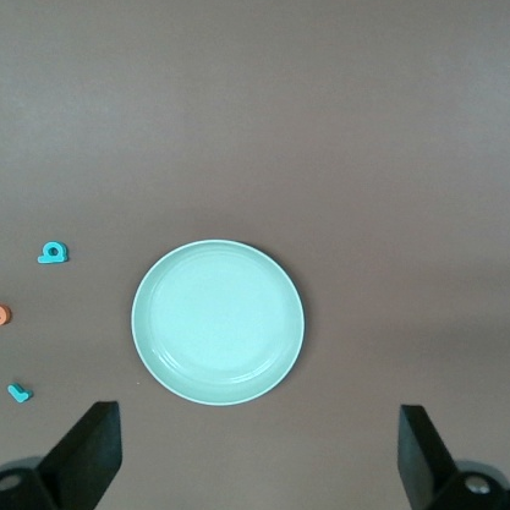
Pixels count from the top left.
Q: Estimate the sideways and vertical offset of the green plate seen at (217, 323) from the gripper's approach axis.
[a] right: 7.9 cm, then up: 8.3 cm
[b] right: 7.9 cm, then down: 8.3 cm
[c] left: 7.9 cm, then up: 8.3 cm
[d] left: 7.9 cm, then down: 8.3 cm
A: [d] left: 7.9 cm, then down: 8.3 cm
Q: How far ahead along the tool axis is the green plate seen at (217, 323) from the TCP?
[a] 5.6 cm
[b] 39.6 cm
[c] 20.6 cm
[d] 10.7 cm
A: [b] 39.6 cm
